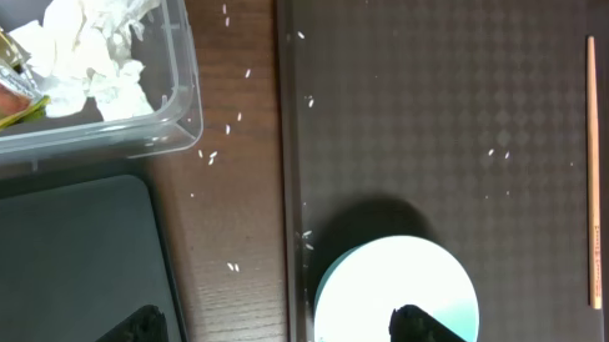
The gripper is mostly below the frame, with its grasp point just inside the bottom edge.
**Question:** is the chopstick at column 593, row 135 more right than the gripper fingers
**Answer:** yes

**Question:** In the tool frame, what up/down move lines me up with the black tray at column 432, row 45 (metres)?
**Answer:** up by 0.028 m

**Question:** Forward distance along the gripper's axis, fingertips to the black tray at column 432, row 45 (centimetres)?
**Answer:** around 27.9 cm

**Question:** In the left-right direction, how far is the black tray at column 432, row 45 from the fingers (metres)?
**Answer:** right by 0.128 m

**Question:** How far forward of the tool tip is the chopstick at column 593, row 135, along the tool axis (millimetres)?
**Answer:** around 270 mm

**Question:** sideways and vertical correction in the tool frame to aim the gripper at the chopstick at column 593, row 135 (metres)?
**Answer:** right by 0.282 m and down by 0.046 m

